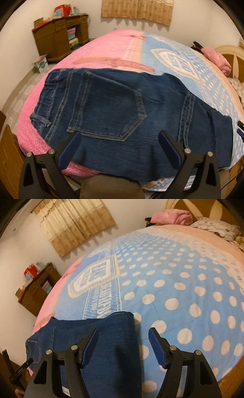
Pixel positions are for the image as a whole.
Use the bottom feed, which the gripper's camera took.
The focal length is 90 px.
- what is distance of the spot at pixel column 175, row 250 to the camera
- 30.1 centimeters
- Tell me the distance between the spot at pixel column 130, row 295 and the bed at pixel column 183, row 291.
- 12.6 centimeters
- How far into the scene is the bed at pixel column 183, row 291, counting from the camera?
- 17.3 centimeters
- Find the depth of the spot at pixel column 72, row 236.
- 135.0 centimeters
